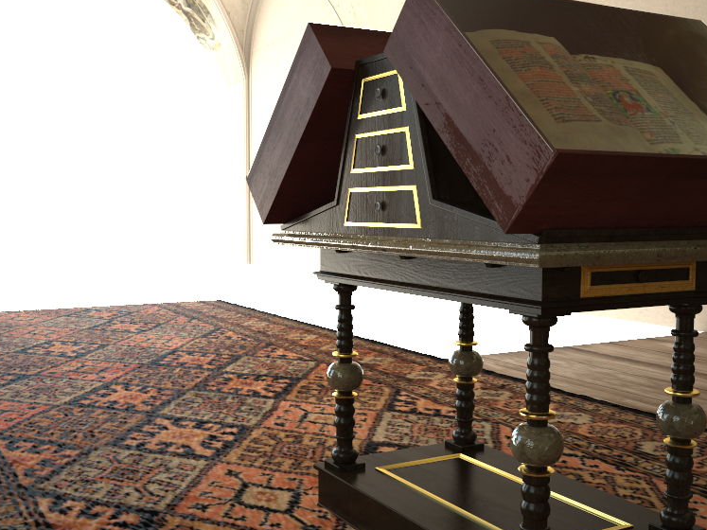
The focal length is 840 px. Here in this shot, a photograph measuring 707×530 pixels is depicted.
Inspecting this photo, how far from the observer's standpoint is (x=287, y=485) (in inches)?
150

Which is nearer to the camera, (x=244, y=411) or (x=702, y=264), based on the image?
(x=702, y=264)

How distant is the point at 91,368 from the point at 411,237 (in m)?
4.57

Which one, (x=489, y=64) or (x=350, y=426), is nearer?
(x=489, y=64)

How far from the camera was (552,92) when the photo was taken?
2.25m

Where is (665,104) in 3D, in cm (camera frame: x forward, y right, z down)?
(245, 89, -46)

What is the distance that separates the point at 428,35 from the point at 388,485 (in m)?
1.76

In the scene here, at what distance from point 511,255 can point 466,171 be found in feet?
0.86

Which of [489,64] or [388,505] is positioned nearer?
[489,64]

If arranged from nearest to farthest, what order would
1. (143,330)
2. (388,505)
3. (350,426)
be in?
(388,505) < (350,426) < (143,330)

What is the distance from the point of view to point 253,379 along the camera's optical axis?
20.4 feet

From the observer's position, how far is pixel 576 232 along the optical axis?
2.27 meters

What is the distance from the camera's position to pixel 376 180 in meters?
2.89

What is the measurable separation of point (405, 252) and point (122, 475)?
2.06 metres

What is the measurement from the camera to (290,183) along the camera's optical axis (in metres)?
3.34

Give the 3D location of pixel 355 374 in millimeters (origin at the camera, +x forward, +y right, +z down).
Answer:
(3459, 7, 452)

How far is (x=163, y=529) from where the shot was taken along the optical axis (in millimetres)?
3272

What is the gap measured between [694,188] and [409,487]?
1596 millimetres

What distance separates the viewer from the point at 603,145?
6.99 ft

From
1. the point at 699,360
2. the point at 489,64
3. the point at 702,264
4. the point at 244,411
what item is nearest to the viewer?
the point at 489,64

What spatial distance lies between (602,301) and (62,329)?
728 cm

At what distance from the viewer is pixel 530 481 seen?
250 cm

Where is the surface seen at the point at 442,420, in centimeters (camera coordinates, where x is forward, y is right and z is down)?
(503, 53, 93)
